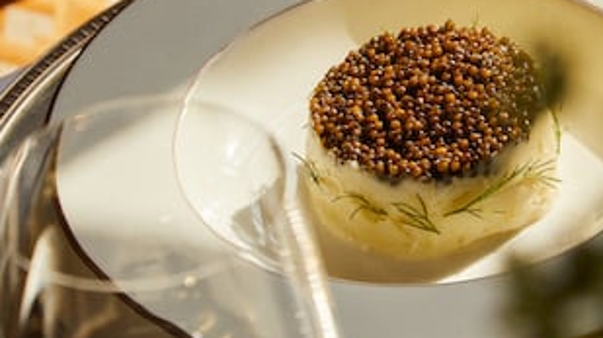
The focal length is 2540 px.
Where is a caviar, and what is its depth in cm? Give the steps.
Position in the image: (428, 102)
Opposite edges: (311, 120), (541, 86)
Size in the image = √((541 - 311)² + (120 - 86)²) = 232 px
Actual size ≈ 8.2 cm
Distance from the camera = focal length · actual size / size in the image = 2540 · 8.2 / 232 = 89.8 cm
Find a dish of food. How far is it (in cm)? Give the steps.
Position in the image: (430, 141)
Opposite edges: (305, 180), (551, 106)
Size in the image = √((551 - 305)² + (180 - 106)²) = 257 px
Actual size ≈ 9.0 cm
Distance from the camera = focal length · actual size / size in the image = 2540 · 9.0 / 257 = 88.9 cm
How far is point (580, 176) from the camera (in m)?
0.929
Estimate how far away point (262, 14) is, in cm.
98.8
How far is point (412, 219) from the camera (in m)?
0.894
